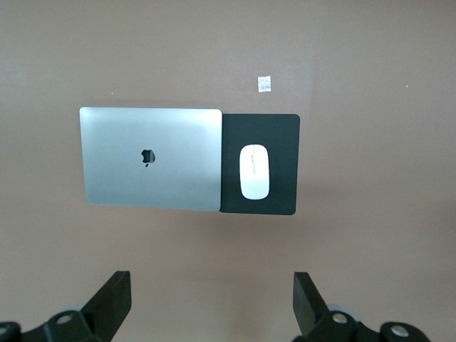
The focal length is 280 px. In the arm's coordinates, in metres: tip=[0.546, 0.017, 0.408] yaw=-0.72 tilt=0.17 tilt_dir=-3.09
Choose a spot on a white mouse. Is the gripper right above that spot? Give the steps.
White mouse: pixel (254, 160)
Going straight down, the gripper lands at: (249, 163)
Gap right in the picture ≈ 0.009 m
Gap up in the picture ≈ 0.007 m
Picture right, in the arm's axes = (cos(yaw), sin(yaw)) = (cos(-0.72), sin(-0.72)) = (0.752, -0.659)
Picture up, in the arm's axes = (-sin(yaw), cos(yaw)) = (0.659, 0.752)
Move = gap right * picture right + gap up * picture up = 0.009 * (0.752, -0.659) + 0.007 * (0.659, 0.752) = (0.011, -0.001) m
Goal = tip + move = (0.546, 0.017) + (0.011, -0.001) = (0.557, 0.016) m
Length of the move = sqrt(0.011^2 + (-0.001)^2) = 0.011 m
Lined up (within 0.02 m)? 0.011 < 0.02, so yes
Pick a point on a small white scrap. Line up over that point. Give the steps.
Small white scrap: pixel (263, 80)
Going straight down, the gripper lands at: (249, 163)
Gap right in the picture ≈ 0.028 m
Gap up in the picture ≈ 0.162 m
Picture right, in the arm's axes = (cos(yaw), sin(yaw)) = (cos(-0.72), sin(-0.72)) = (0.752, -0.659)
Picture up, in the arm's axes = (-sin(yaw), cos(yaw)) = (0.659, 0.752)
Move = gap right * picture right + gap up * picture up = 0.028 * (0.752, -0.659) + 0.162 * (0.659, 0.752) = (0.128, 0.103) m
Goal = tip + move = (0.546, 0.017) + (0.128, 0.103) = (0.674, 0.120) m
Length of the move = sqrt(0.128^2 + 0.103^2) = 0.164 m
Lined up before moving (within 0.02 m)? 0.164 >= 0.02, so no
